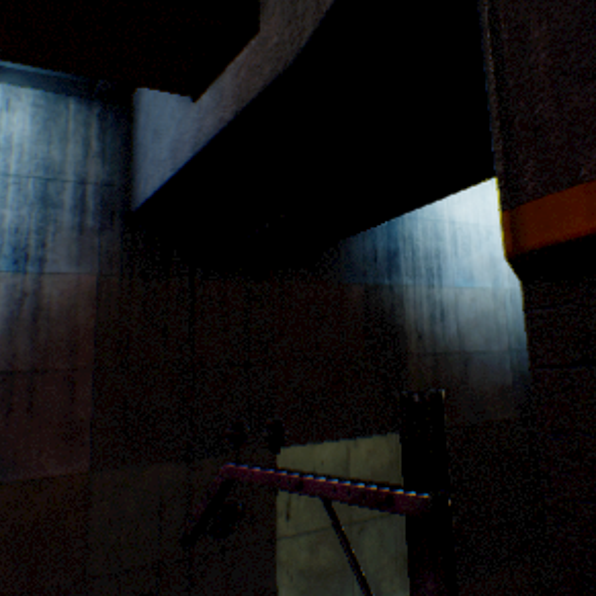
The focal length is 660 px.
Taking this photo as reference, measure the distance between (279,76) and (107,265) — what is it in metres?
5.93

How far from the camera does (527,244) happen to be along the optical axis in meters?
4.16

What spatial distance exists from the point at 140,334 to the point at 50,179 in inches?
114

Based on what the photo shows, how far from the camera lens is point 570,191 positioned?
382 centimetres

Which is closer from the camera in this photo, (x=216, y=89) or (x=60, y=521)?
(x=216, y=89)

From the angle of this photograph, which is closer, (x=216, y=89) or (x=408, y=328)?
(x=216, y=89)

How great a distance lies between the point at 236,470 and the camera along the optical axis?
4.24 metres

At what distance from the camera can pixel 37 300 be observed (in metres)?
10.9

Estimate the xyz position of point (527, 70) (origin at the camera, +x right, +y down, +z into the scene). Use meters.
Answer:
(1.57, -1.55, 4.14)

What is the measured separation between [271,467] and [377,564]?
10.0 m

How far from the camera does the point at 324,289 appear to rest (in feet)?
43.1

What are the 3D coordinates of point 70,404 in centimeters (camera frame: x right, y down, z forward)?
(-332, 153, 1095)

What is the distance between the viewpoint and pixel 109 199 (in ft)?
37.9

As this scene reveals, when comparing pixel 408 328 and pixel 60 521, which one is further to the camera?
pixel 408 328

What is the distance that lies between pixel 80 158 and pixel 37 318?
8.78 feet

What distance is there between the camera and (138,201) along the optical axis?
11238 mm

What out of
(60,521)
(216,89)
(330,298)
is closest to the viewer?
(216,89)

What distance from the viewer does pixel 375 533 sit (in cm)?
1296

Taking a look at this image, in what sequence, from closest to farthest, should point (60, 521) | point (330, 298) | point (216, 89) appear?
point (216, 89), point (60, 521), point (330, 298)

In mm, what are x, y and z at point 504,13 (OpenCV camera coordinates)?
(1484, -2048, 4337)

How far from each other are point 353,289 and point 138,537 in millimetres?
5660

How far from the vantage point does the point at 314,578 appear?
40.4 feet

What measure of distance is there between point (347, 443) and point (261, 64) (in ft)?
26.6
